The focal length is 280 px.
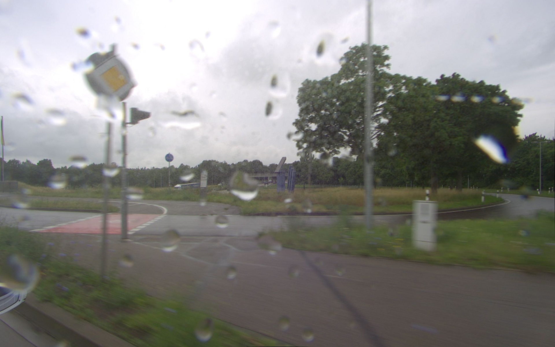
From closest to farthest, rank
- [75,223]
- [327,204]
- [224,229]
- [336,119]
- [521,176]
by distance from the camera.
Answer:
[224,229], [75,223], [327,204], [336,119], [521,176]

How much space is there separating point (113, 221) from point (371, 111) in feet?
33.5

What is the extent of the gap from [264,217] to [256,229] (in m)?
3.29

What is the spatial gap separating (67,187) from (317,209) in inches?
993

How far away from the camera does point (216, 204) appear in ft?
59.4

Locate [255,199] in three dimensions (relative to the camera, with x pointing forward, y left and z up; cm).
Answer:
(2064, 163, -144)

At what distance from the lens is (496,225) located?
26.8 feet

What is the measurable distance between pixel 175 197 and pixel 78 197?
722cm

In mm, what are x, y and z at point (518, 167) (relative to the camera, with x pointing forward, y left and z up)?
(74149, -62833, 2915)

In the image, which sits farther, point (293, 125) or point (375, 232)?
point (293, 125)

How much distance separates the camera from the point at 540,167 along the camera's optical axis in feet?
210

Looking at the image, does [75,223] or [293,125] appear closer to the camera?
[75,223]

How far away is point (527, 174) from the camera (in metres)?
76.1

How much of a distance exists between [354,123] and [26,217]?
18633mm

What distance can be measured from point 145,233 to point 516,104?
1112 inches

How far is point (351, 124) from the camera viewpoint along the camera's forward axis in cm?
2083

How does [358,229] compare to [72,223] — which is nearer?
[358,229]

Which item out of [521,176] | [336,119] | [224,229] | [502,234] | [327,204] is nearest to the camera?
[502,234]

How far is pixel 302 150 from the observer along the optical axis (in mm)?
19732

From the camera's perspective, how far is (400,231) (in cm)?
733

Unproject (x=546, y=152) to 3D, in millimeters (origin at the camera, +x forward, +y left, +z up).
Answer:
(62136, -58877, 5454)

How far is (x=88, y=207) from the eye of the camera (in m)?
15.6

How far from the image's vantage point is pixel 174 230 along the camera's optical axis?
30.4 feet
